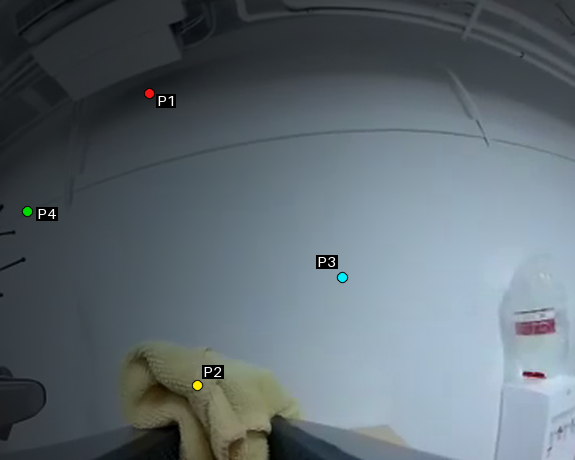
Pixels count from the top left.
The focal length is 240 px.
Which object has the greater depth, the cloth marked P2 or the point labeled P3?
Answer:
point labeled P3
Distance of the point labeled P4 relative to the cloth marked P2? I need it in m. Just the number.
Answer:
2.36
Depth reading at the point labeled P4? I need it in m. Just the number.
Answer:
1.32
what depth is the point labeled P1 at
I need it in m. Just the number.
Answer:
1.72
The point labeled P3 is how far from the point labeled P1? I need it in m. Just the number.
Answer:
1.95
